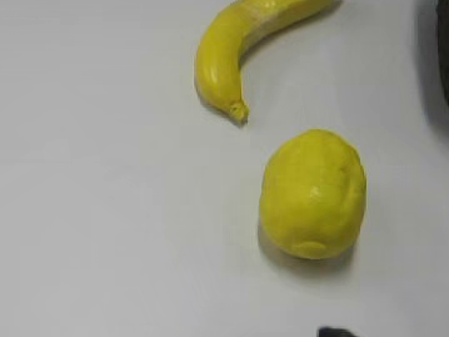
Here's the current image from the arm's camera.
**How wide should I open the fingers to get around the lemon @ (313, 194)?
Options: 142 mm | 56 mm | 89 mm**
56 mm

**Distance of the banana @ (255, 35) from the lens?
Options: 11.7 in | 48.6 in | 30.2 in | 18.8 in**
18.8 in

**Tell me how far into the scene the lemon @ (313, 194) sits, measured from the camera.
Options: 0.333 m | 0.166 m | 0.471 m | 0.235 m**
0.333 m

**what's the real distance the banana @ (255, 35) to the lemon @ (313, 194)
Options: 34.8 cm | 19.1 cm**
19.1 cm

